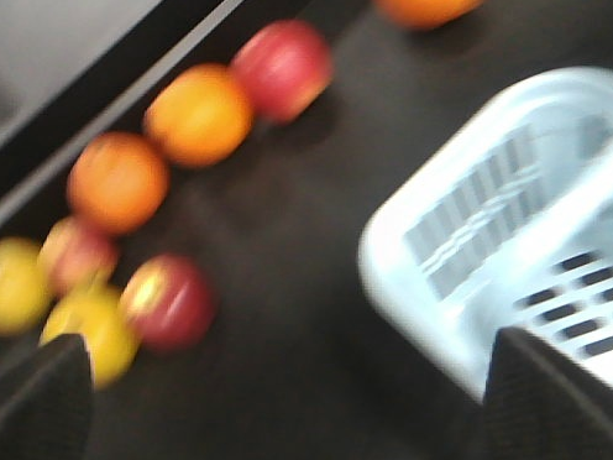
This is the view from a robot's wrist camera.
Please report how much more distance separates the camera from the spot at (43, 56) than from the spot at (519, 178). 31.2 centimeters.
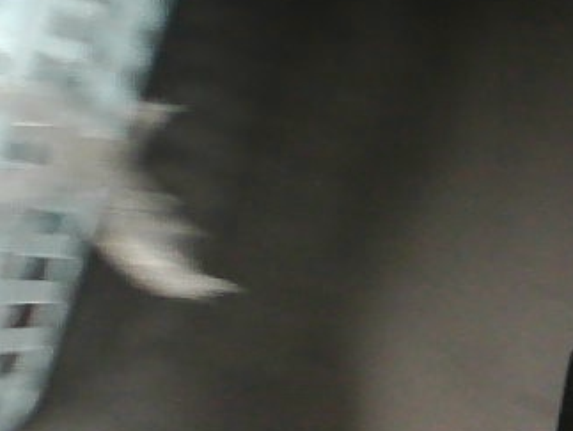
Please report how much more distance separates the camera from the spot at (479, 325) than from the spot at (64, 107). 5.4 centimeters.
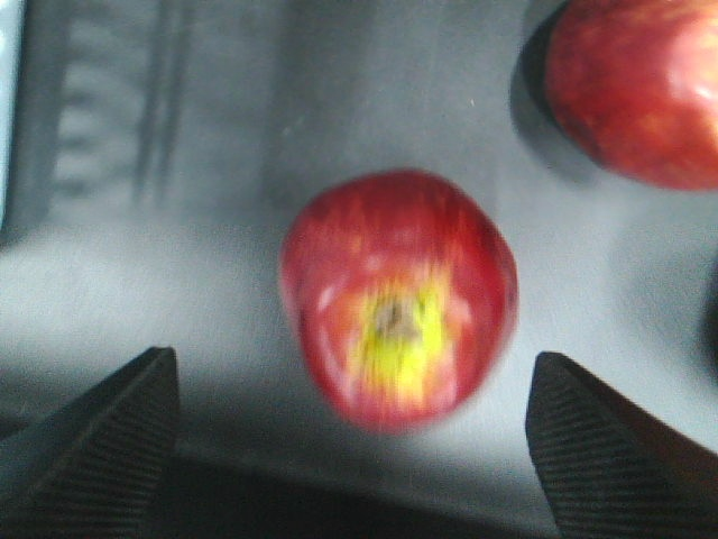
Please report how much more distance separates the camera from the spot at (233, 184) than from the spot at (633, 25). 7.7 centimeters.
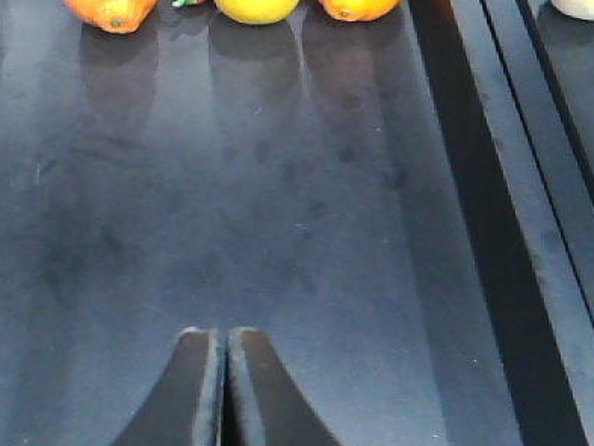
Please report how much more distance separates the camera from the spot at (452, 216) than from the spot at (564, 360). 12.4 centimeters.
